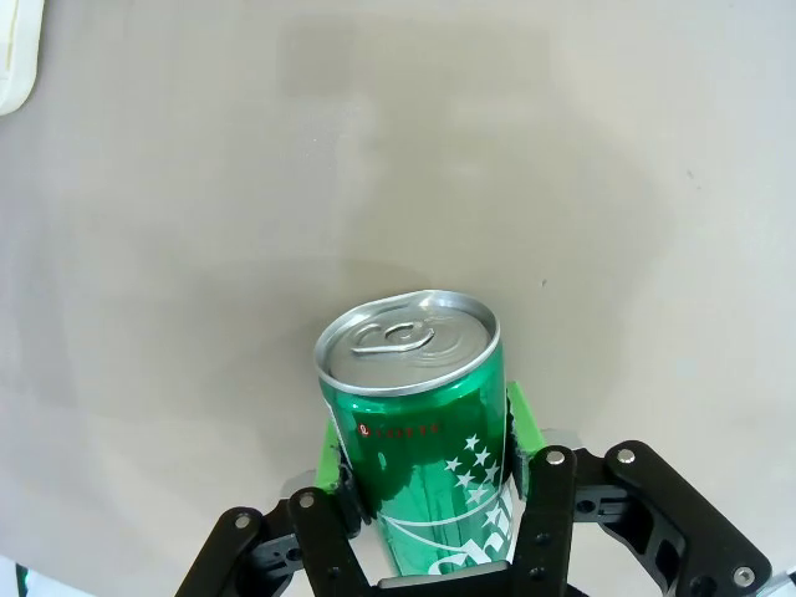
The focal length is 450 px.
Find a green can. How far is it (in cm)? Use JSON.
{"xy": [411, 363], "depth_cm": 11.2}
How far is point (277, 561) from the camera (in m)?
0.095
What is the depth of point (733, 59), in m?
0.109
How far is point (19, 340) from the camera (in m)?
0.148
